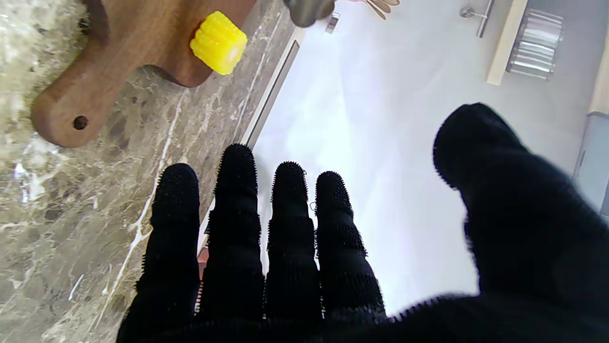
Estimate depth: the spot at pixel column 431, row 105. 576 mm
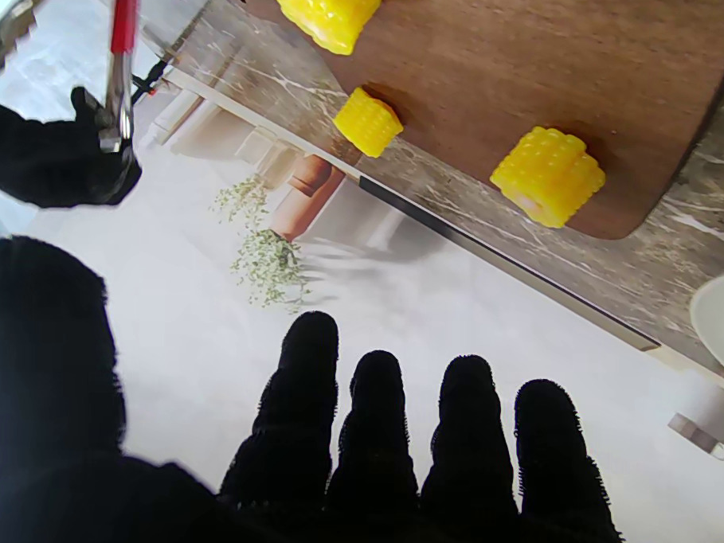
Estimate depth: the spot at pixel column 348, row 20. 213 mm
